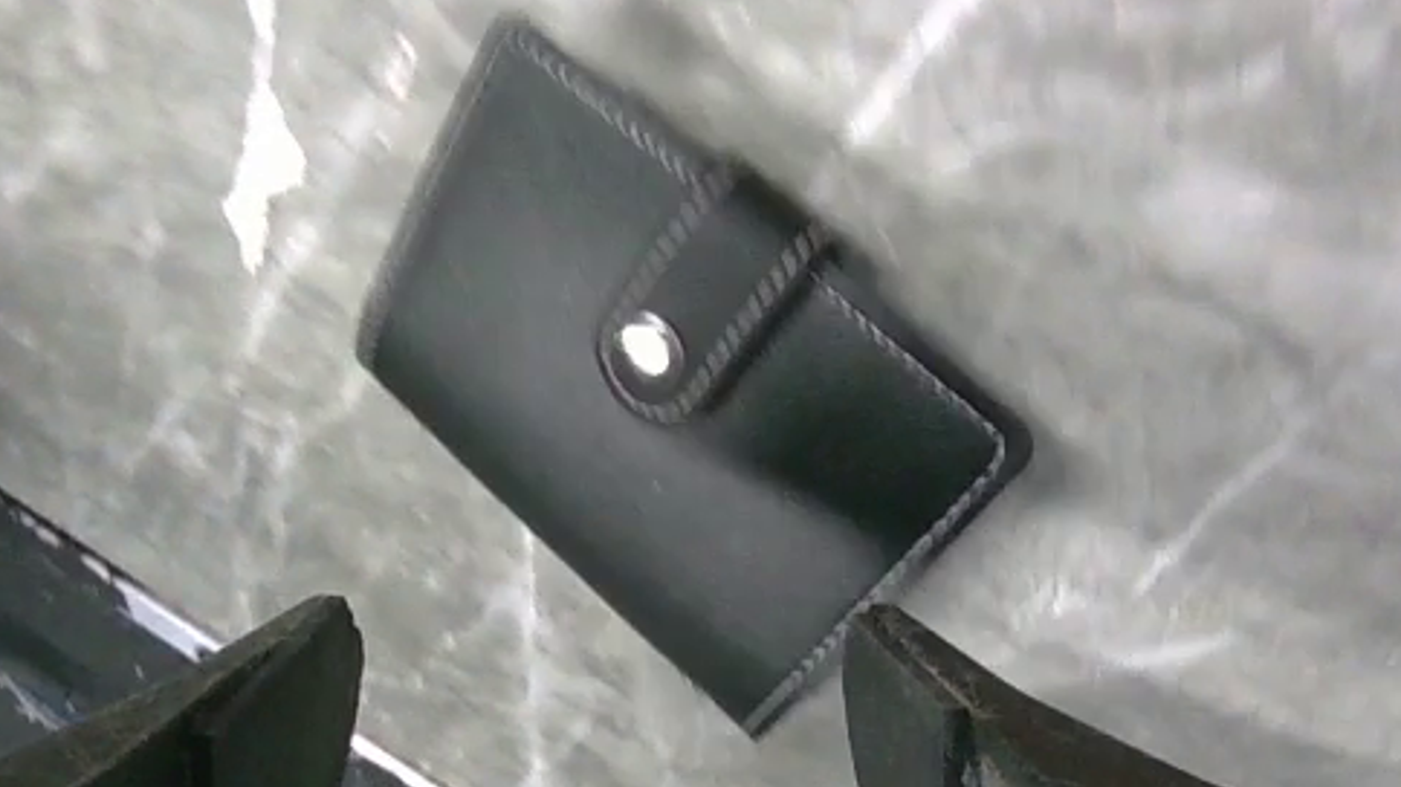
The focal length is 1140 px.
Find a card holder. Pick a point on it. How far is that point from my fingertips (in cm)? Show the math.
Where the fingertips would meet: at (620, 612), depth ≈ 14.9 cm
Card holder: at (632, 334), depth ≈ 17.8 cm
Ahead = object depth − fingertip depth = 17.8 − 14.9 = 2.9 cm
Right of the fingertips ≈ 0.1 cm
Down from the fingertips ≈ -4.0 cm
Distance = √(ahead² + right² + down²) = √(2.9² + 0.1² + (-4.0)²) = 4.9 cm
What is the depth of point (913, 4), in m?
0.16
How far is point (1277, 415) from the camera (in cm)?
15.6
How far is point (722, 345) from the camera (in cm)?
17.0
